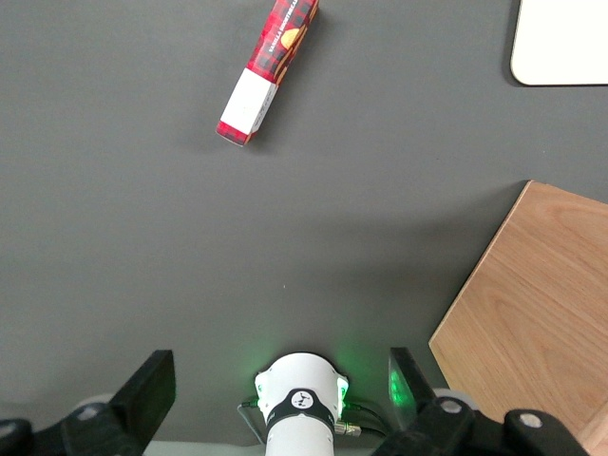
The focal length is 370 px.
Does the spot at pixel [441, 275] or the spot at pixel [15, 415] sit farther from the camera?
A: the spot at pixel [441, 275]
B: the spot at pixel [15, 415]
B
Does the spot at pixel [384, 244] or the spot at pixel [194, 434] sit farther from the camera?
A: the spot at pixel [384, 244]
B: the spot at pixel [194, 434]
B
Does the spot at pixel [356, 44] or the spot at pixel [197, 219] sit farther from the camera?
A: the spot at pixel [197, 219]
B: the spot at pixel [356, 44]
A
